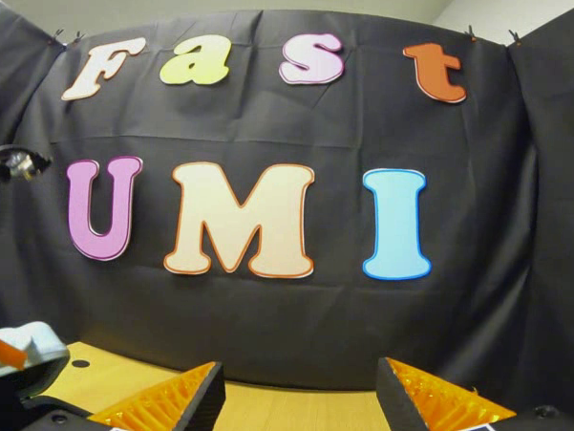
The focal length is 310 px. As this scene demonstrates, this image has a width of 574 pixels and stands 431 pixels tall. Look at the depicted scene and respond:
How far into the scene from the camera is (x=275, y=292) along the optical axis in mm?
699

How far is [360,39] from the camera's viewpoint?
2.729 feet

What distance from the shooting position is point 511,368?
0.661 metres

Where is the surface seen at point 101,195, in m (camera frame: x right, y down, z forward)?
(-0.522, -0.069, 0.748)

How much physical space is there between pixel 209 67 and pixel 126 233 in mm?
607

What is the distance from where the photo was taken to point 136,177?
2.466ft

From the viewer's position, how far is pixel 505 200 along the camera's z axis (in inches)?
28.30

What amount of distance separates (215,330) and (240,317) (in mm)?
76

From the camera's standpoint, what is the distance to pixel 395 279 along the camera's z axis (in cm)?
69.2

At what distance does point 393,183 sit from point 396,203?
0.186 feet

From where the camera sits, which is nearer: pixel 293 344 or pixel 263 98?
pixel 293 344

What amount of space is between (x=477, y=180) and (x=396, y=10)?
2187 mm

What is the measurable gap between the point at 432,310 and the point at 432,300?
1.14 inches

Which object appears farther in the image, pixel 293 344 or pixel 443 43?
pixel 443 43

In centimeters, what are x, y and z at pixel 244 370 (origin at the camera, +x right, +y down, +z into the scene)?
(-11.1, 43.8, 67.5)

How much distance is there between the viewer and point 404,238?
71.0 cm

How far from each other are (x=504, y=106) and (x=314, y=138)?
2.202 feet

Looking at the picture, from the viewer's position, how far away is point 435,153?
751 millimetres

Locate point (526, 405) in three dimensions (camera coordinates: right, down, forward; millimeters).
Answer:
(732, 657, 533)

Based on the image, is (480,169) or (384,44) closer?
(480,169)

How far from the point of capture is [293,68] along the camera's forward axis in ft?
2.683
